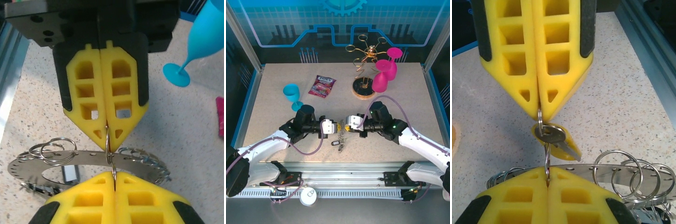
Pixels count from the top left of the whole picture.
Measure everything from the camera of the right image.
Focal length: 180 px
<question>You're looking through the wrist camera. How would you move to aim straight at the yellow-headed key @ (557, 139)?</question>
<answer>right by 0.5 cm, up by 1.6 cm</answer>
<question>If the hand keeps moving straight where it points, how far until the fingertips are level with the yellow-headed key @ (557, 139)?</question>
<answer>~1.2 cm</answer>
